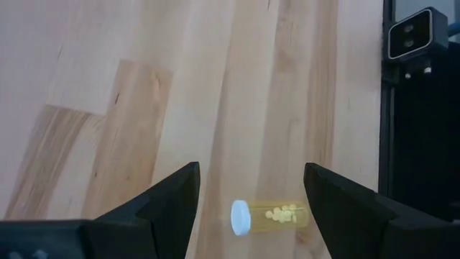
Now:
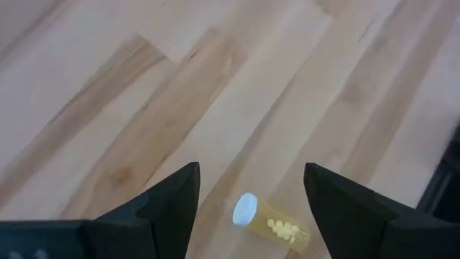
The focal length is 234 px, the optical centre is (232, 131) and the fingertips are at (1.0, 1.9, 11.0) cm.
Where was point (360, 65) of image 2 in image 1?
[279, 31]
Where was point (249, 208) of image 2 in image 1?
[243, 216]
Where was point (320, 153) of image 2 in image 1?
[281, 129]
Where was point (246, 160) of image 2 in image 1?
[220, 169]
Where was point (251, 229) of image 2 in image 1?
[254, 231]
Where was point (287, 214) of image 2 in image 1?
[279, 199]
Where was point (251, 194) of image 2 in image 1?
[239, 200]
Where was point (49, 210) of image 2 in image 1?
out of view
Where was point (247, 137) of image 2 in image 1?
[210, 149]
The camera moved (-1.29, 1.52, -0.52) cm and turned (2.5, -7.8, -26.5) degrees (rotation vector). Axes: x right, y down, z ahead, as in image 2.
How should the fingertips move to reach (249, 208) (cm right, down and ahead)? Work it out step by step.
Same point in image 1: (243, 216)
Lens distortion: small
With the camera's turn undone = (243, 216) rotated by (-2.5, 7.8, 26.5) degrees = (232, 231)
Parallax in y = 231 − 208 = 23 px
Pixels from centre = 231 − 131 = 100 px
Depth = (focal length × move down − pixels from centre × move ahead) ÷ parallax = (234 × 1.52 − 100 × (-0.52)) ÷ 23 = (355.68 − (-52)) ÷ 23 = 407.68 ÷ 23 = 17.7 cm
Right of the camera = (x − centre x) × depth ÷ focal length = (249 − 232) × 17.7 ÷ 234 = 1.3 cm
Down from the camera = (y − centre y) × depth ÷ focal length = (208 − 131) × 17.7 ÷ 234 = 5.8 cm
Offset = (right, down, depth) − fingertips = (1.3, 5.8, 17.7) − (1.0, 1.9, 11.0) = (0.3, 3.9, 6.7) cm
Between the fingers? no
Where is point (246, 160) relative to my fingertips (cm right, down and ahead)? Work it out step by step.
Same point in image 1: (220, 169)
Lens distortion: small, but the shift is too small to rely on once the turn is undone
Depth by eye ≈ 20.3 cm
Right of the camera = (x − centre x) × depth ÷ focal length = (246 − 232) × 20.3 ÷ 234 = 1.2 cm
Down from the camera = (y − centre y) × depth ÷ focal length = (160 − 131) × 20.3 ÷ 234 = 2.5 cm
Offset = (right, down, depth) − fingertips = (1.2, 2.5, 20.3) − (1.0, 1.9, 11.0) = (0.2, 0.6, 9.3) cm
Between the fingers? no
